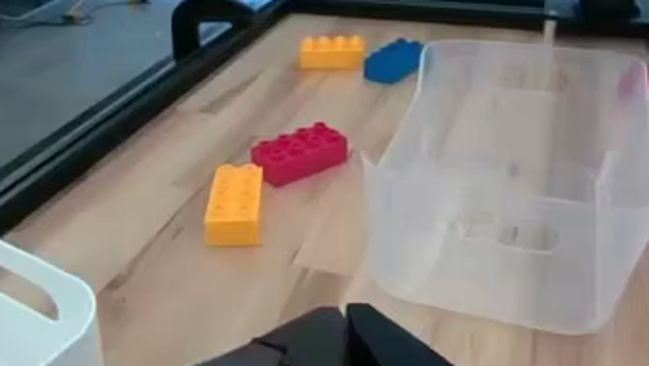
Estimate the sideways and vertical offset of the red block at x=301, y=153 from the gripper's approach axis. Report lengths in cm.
Right: 0.1 cm; down: 4.7 cm
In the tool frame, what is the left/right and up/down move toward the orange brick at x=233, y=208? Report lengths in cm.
Left: 4.3 cm; down: 6.4 cm
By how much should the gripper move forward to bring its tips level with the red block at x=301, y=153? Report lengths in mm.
334 mm
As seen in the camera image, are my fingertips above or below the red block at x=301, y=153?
Below
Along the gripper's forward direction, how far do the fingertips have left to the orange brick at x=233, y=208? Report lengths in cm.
26.3 cm
